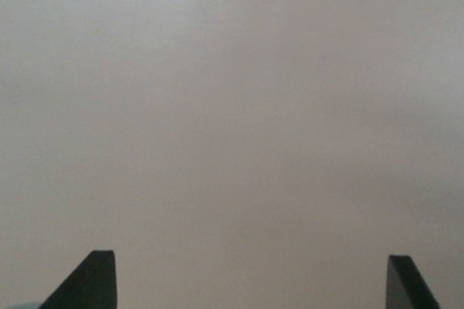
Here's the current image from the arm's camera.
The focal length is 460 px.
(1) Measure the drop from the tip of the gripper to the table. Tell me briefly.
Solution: The fingertips are 44.7 cm off the table.
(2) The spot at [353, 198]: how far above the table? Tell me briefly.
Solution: Relative to the table, the height of the spot at [353, 198] is 0.0 cm.
